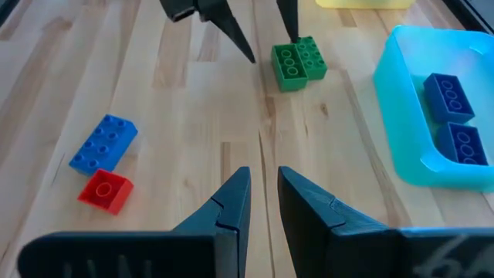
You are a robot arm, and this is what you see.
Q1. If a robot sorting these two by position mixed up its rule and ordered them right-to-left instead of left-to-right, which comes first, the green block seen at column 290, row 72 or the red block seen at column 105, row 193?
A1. The green block.

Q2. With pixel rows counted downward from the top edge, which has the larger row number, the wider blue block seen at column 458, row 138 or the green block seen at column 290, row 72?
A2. The wider blue block.

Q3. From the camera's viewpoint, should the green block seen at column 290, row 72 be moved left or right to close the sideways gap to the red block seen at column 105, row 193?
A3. Left.

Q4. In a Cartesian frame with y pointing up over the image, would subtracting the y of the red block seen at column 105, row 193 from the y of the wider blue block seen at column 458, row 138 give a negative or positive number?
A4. Positive.

